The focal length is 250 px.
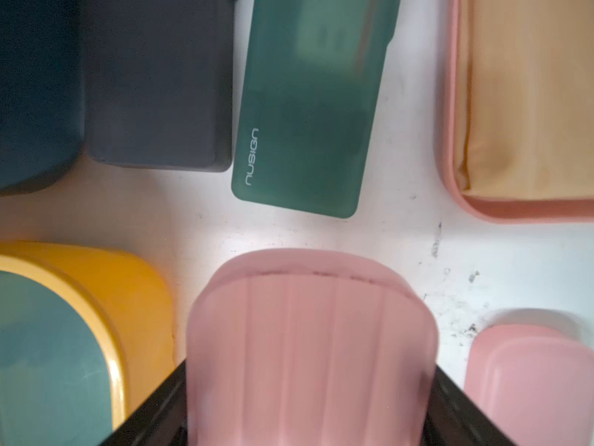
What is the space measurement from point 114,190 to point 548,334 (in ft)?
0.943

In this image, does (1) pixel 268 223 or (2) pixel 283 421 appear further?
(1) pixel 268 223

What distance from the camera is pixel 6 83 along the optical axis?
0.331ft

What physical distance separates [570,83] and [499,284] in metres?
0.115

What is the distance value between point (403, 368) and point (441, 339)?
12.1 cm

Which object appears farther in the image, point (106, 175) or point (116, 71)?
point (106, 175)

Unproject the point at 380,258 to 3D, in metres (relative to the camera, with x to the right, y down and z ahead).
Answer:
(0.055, 0.022, 0.161)

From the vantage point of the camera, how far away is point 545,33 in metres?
0.130

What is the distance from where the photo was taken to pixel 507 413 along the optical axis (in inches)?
6.13

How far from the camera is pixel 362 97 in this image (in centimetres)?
12.7

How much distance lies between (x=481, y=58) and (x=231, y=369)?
178 millimetres

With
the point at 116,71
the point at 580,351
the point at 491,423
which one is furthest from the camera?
the point at 580,351

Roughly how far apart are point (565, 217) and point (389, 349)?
15.2 cm

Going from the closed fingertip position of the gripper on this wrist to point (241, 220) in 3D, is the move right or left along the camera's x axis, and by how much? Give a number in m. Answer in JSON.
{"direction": "left", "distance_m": 0.038}

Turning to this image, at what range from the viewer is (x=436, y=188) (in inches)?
6.08

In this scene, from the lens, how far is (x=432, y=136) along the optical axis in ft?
0.494

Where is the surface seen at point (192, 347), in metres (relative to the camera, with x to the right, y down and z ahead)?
(-0.030, 0.033, 0.072)

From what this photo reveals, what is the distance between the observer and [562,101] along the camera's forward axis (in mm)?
134

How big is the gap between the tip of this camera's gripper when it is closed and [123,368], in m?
0.076

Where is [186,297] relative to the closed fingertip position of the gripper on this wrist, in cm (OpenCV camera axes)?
(-7.6, -0.4, 7.2)

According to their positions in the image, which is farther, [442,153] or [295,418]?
[442,153]

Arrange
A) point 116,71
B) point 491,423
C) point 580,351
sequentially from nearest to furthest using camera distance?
1. point 491,423
2. point 116,71
3. point 580,351

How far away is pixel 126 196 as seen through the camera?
0.161m

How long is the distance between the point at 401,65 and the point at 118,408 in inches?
8.41

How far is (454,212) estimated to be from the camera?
15.6cm

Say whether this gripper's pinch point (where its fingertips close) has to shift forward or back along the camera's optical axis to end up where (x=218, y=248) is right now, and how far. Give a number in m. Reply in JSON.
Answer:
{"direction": "forward", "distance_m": 0.068}

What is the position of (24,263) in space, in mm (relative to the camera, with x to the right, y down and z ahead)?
(-106, 15, 100)
